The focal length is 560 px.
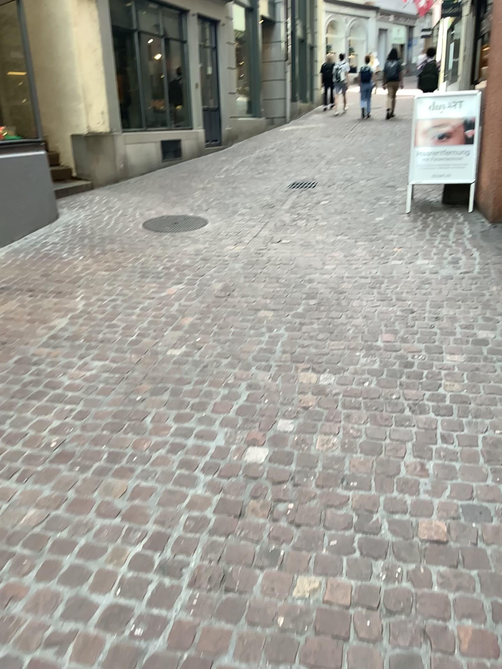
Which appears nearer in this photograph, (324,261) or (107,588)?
(107,588)

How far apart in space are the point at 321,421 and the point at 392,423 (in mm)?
314

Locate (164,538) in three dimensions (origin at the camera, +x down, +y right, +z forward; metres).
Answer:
(0.74, -0.30, 1.96)

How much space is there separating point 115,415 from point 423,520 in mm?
1490

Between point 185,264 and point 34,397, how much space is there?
2.14 m

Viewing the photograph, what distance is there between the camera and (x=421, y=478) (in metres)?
2.15

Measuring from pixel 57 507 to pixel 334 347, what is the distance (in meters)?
1.72

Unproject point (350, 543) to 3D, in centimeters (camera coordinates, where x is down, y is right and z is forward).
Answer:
(73, 34, 188)

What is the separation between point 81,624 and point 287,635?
0.61 meters

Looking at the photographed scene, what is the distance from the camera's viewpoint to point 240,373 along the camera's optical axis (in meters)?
3.00

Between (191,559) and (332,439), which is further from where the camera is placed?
(332,439)

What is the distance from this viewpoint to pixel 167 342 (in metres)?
3.40

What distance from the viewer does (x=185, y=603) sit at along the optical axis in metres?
1.70

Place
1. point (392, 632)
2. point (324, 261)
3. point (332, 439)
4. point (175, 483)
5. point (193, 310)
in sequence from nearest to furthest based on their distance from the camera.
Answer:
point (392, 632) < point (175, 483) < point (332, 439) < point (193, 310) < point (324, 261)

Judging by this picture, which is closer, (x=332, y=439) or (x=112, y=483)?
(x=112, y=483)

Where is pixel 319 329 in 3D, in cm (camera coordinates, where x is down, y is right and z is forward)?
(1, 43, 344)

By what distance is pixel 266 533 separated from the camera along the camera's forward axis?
1948 millimetres

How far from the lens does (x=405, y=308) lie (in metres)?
3.62

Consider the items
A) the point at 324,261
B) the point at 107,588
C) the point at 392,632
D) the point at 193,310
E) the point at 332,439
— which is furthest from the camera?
the point at 324,261

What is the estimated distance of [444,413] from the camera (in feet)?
8.30

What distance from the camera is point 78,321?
377 centimetres

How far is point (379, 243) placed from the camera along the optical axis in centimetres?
495

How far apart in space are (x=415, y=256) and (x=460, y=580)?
322cm
